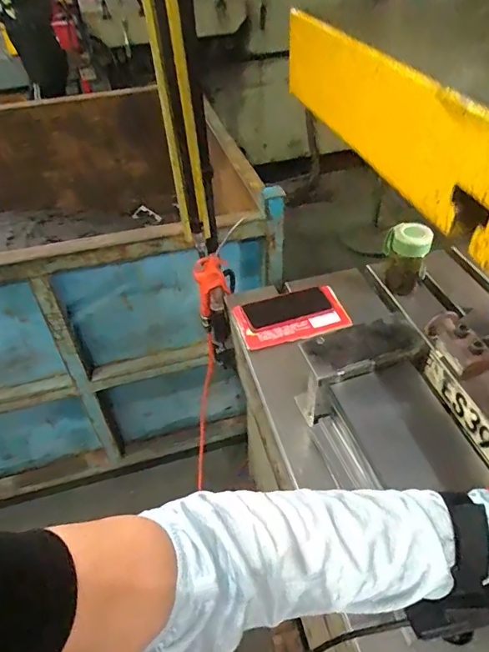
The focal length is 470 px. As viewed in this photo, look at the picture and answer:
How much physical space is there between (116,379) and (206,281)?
57.4cm

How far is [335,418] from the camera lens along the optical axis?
2.159 feet

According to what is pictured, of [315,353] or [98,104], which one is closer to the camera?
[315,353]

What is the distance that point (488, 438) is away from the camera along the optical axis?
559mm

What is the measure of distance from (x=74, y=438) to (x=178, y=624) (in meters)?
1.404

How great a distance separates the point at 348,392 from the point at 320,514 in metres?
0.325

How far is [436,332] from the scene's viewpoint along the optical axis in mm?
635

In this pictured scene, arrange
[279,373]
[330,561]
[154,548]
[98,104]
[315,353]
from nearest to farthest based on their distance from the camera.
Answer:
[154,548] → [330,561] → [315,353] → [279,373] → [98,104]

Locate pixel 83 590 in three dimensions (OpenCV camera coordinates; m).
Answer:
(-0.081, 0.133, 0.235)

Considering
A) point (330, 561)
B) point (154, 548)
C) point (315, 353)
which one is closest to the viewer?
point (154, 548)

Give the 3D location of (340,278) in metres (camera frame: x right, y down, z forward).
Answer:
(0.202, -0.099, 0.978)

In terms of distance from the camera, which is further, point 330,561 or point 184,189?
point 184,189

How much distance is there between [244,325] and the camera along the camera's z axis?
0.876 metres

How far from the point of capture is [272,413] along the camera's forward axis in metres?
0.750

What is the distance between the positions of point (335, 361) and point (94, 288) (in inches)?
28.80

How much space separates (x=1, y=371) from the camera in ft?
4.188

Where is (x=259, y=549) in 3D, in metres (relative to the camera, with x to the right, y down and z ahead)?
(0.009, 0.145, 0.302)

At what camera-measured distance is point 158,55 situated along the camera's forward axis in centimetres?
70.4

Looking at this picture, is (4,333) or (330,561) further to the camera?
(4,333)

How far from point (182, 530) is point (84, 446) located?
1433 mm

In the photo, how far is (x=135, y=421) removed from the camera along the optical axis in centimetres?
158.3

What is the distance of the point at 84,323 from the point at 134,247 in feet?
0.902

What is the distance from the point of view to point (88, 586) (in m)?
0.237
